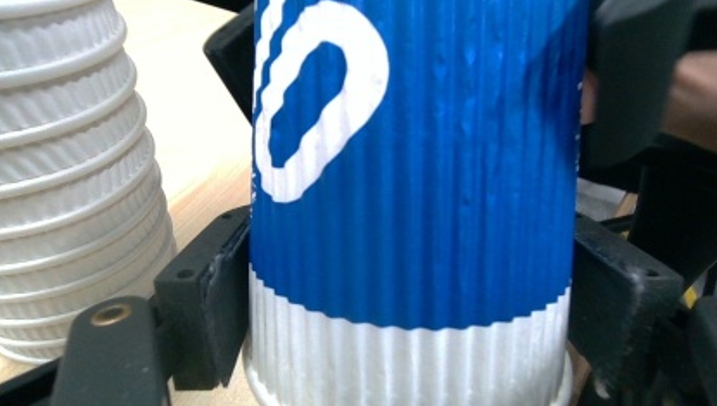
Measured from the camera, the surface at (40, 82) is 9.3 centimeters away.
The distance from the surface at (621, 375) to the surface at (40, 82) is 14.3 centimeters.
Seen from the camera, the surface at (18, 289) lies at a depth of 12.2 centimeters.
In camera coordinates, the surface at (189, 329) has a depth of 6.7 centimeters.
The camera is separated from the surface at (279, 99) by 5.8 centimeters.
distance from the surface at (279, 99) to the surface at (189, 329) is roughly 4.3 centimeters
